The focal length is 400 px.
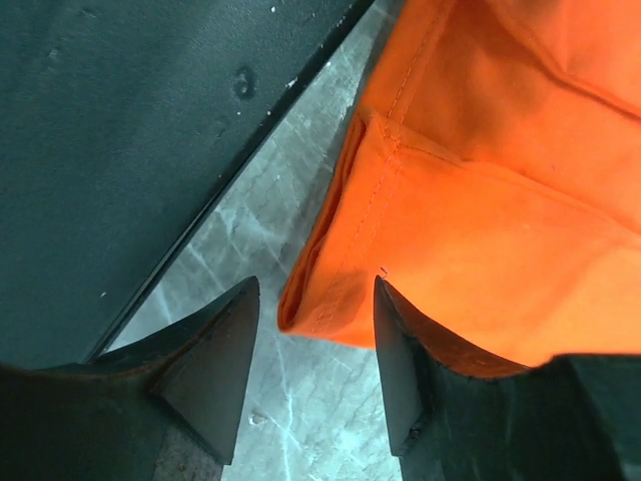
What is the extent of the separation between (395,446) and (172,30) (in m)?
0.136

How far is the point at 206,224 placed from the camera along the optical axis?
148 mm

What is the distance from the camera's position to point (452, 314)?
18.0cm

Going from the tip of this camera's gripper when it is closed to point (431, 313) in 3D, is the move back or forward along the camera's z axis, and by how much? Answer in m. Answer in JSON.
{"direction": "forward", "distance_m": 0.027}

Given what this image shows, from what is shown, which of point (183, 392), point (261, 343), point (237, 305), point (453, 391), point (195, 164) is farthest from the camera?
point (261, 343)

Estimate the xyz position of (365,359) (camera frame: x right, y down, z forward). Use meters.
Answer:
(0.017, 0.056, 0.184)

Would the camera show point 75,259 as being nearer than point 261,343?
Yes

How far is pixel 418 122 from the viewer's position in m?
0.147

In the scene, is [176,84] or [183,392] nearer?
[183,392]

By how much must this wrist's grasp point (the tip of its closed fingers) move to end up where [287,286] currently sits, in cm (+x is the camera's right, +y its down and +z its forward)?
(-1.1, 0.1, 1.1)

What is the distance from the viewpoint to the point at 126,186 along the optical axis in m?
0.135

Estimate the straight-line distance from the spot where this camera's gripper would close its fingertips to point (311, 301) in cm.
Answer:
0.6

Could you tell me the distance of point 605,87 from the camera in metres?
0.155

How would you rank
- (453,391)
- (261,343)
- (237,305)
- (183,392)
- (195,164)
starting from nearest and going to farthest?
(453,391)
(183,392)
(237,305)
(195,164)
(261,343)

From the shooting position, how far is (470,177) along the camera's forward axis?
155 millimetres

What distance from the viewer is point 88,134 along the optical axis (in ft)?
0.417

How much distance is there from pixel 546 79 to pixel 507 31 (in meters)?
0.026

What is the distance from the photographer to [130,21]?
119 millimetres

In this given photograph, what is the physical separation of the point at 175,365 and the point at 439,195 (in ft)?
0.380

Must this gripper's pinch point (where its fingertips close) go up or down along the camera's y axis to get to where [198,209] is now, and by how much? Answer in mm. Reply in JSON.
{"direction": "up", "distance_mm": 29}

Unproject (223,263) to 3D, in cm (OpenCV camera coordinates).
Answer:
(-4.1, 1.0, 15.4)

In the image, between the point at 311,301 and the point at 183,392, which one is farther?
the point at 311,301

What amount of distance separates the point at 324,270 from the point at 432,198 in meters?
0.050

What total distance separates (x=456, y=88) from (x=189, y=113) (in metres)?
0.096

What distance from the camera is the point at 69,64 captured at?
119 millimetres

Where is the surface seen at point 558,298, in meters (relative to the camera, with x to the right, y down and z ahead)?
(0.113, 0.029, 0.191)

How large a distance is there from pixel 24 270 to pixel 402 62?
0.501 feet
